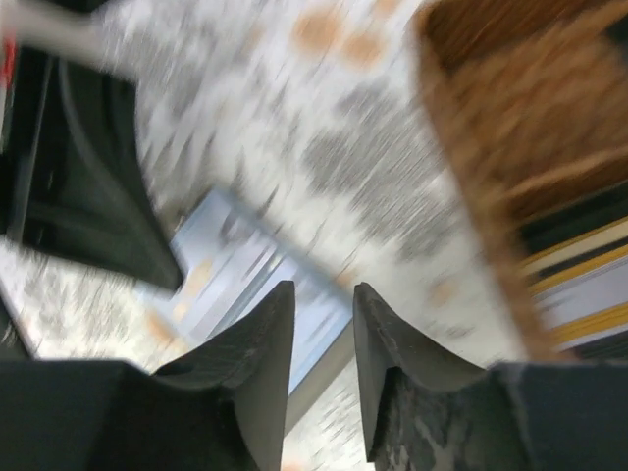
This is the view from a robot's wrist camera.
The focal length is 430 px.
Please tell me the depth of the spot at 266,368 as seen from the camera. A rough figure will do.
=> 8 cm
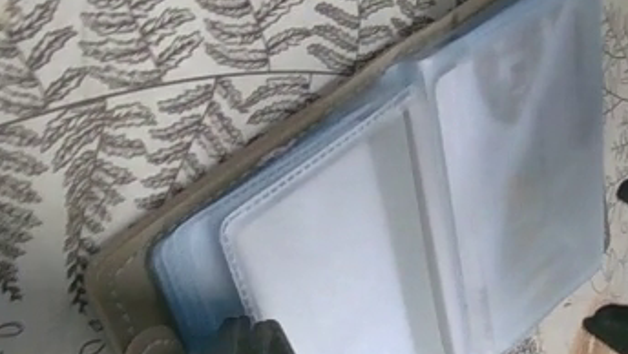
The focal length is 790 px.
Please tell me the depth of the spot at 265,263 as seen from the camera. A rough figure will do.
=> 15 cm
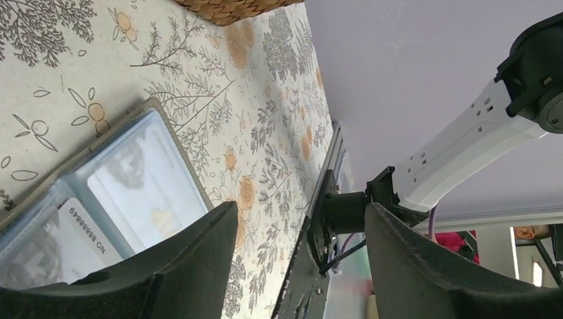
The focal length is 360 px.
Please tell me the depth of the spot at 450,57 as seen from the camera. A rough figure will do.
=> 69 cm
